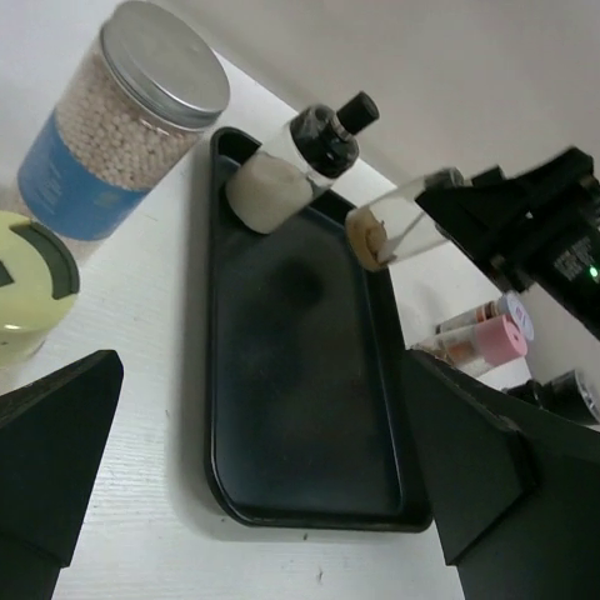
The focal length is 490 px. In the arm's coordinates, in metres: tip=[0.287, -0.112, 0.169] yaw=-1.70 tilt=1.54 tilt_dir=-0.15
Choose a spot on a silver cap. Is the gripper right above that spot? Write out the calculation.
Silver cap: pixel (163, 63)
Spot straight below the gripper: (53, 481)
Gap right in the picture ≈ -0.052 m (measured parallel to the ground, though from here the point appears right of the landing spot)
Gap up in the picture ≈ 0.122 m
Picture right, in the arm's axes = (cos(yaw), sin(yaw)) = (cos(-1.70), sin(-1.70)) = (-0.129, -0.992)
Picture up, in the arm's axes = (-sin(yaw), cos(yaw)) = (0.992, -0.129)
Move = gap right × picture right + gap up × picture up = -0.052 × (-0.129, -0.992) + 0.122 × (0.992, -0.129) = (0.128, 0.036) m
New position = tip + move = (0.287, -0.112) + (0.128, 0.036) = (0.415, -0.076) m
Length of the move = √(0.128² + 0.036²) = 0.133 m
Lined up (within 0.02 m)? 0.133 ≥ 0.02, so no
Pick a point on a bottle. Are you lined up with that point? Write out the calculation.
Bottle: pixel (296, 165)
Spot straight below the gripper: (53, 481)
Gap right in the picture ≈ 0.088 m
Gap up in the picture ≈ 0.243 m
Picture right, in the arm's axes = (cos(yaw), sin(yaw)) = (cos(-1.70), sin(-1.70)) = (-0.129, -0.992)
Picture up, in the arm's axes = (-sin(yaw), cos(yaw)) = (0.992, -0.129)
Move = gap right × picture right + gap up × picture up = 0.088 × (-0.129, -0.992) + 0.243 × (0.992, -0.129) = (0.230, -0.119) m
New position = tip + move = (0.287, -0.112) + (0.230, -0.119) = (0.517, -0.231) m
Length of the move = √(0.230² + (-0.119)²) = 0.259 m
Lined up (within 0.02 m)? 0.259 ≥ 0.02, so no
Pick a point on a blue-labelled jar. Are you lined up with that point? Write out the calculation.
Blue-labelled jar: pixel (146, 93)
Spot straight below the gripper: (53, 481)
Gap right in the picture ≈ -0.053 m (measured parallel to the ground, though from here the point appears right of the landing spot)
Gap up in the picture ≈ 0.107 m
Picture right, in the arm's axes = (cos(yaw), sin(yaw)) = (cos(-1.70), sin(-1.70)) = (-0.129, -0.992)
Picture up, in the arm's axes = (-sin(yaw), cos(yaw)) = (0.992, -0.129)
Move = gap right × picture right + gap up × picture up = -0.053 × (-0.129, -0.992) + 0.107 × (0.992, -0.129) = (0.113, 0.039) m
New position = tip + move = (0.287, -0.112) + (0.113, 0.039) = (0.400, -0.073) m
Length of the move = √(0.113² + 0.039²) = 0.120 m
Lined up (within 0.02 m)? 0.120 ≥ 0.02, so no
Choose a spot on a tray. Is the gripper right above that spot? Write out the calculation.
Tray: pixel (310, 446)
Spot straight below the gripper: (53, 481)
Gap right in the picture ≈ 0.181 m
Gap up in the picture ≈ 0.065 m
Picture right, in the arm's axes = (cos(yaw), sin(yaw)) = (cos(-1.70), sin(-1.70)) = (-0.129, -0.992)
Picture up, in the arm's axes = (-sin(yaw), cos(yaw)) = (0.992, -0.129)
Move = gap right × picture right + gap up × picture up = 0.181 × (-0.129, -0.992) + 0.065 × (0.992, -0.129) = (0.041, -0.188) m
New position = tip + move = (0.287, -0.112) + (0.041, -0.188) = (0.328, -0.300) m
Length of the move = √(0.041² + (-0.188)²) = 0.192 m
Lined up (within 0.02 m)? 0.192 ≥ 0.02, so no
